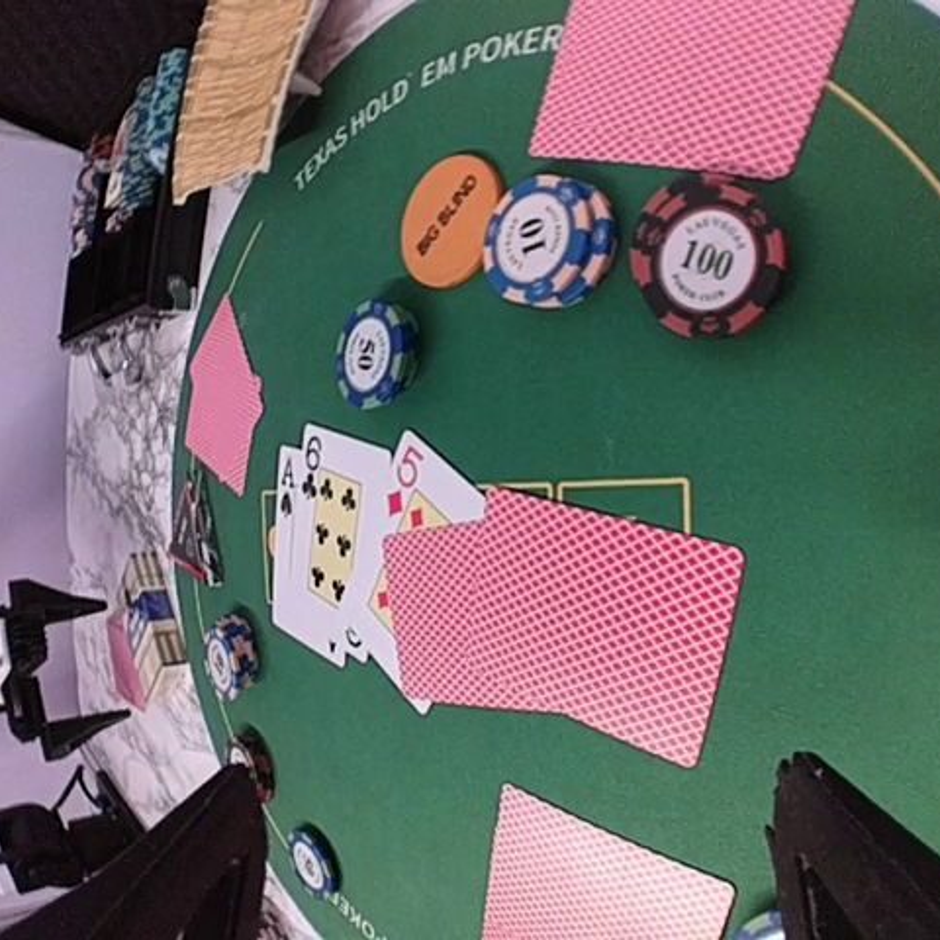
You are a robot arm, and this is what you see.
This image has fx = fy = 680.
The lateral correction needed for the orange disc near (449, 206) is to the left.
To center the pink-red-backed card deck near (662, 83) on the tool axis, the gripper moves 0.043 m to the right and 0.112 m up.
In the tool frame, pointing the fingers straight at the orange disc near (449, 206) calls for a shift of 0.023 m to the left and 0.070 m up.
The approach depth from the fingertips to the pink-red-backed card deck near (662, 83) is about 0.144 m.
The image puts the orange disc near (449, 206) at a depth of 0.226 m.
